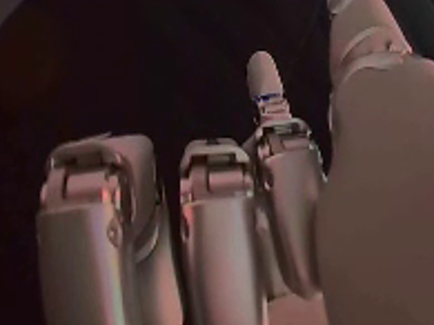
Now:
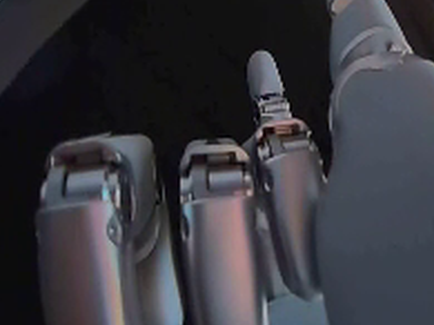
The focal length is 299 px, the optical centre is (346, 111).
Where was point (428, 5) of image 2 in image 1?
out of view
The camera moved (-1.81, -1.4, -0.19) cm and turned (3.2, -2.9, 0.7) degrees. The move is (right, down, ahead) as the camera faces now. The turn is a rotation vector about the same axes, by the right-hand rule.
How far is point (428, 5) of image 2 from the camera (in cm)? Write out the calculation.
Match in image 1: out of view, so can't triangulate
Estimated depth ≈ 146.4 cm
